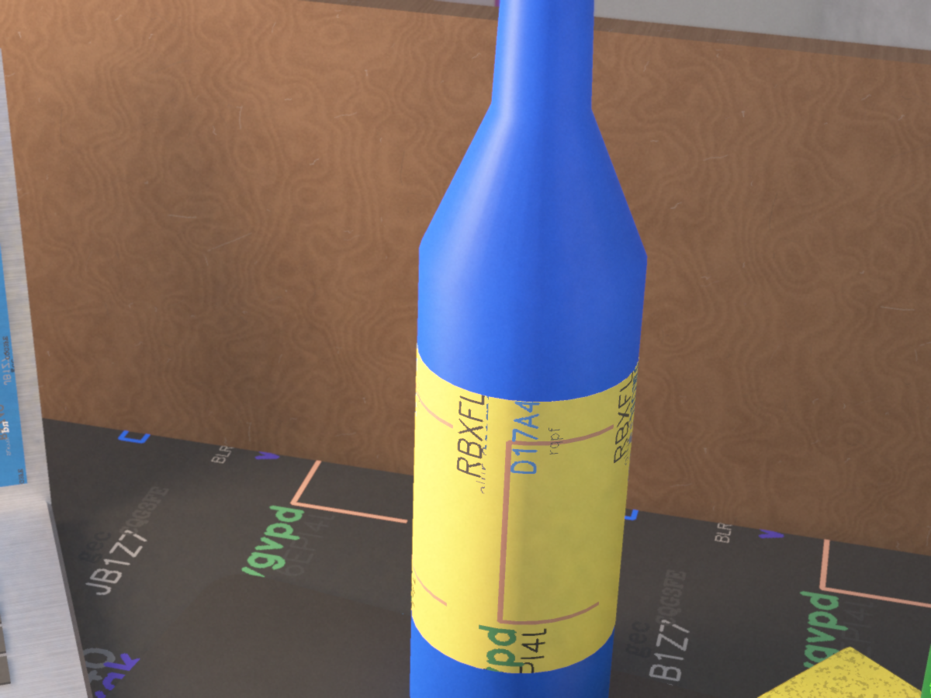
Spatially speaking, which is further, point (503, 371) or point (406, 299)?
point (406, 299)

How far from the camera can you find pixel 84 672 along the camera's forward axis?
648 millimetres

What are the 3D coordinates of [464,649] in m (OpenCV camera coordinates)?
(0.000, 0.106, 0.612)

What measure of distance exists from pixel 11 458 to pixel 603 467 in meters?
0.289

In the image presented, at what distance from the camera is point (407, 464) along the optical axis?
84.0 cm

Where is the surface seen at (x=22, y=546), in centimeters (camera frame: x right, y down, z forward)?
(-18.4, 8.2, 71.9)

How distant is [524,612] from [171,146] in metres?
0.309

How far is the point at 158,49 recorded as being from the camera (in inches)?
30.38

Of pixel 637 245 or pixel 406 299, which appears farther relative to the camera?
pixel 406 299

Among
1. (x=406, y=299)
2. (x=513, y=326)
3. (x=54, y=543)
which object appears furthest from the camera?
(x=406, y=299)

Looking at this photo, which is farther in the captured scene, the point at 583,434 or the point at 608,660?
the point at 608,660

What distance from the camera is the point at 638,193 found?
0.749 metres

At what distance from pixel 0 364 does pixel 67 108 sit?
0.441 feet

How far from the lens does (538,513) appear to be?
580mm

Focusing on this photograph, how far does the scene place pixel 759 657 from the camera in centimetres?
69.2

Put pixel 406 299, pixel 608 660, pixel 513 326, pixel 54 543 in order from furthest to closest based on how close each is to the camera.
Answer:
pixel 406 299 → pixel 54 543 → pixel 608 660 → pixel 513 326

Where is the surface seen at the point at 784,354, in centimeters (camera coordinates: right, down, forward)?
(14.2, 0.2, 76.6)

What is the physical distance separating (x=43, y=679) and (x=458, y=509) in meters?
0.178

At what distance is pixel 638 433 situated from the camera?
80.2 cm

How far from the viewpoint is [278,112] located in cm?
77.2

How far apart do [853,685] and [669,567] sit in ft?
0.434

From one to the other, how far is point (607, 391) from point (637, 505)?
0.853 feet

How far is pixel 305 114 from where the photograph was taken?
2.523 feet
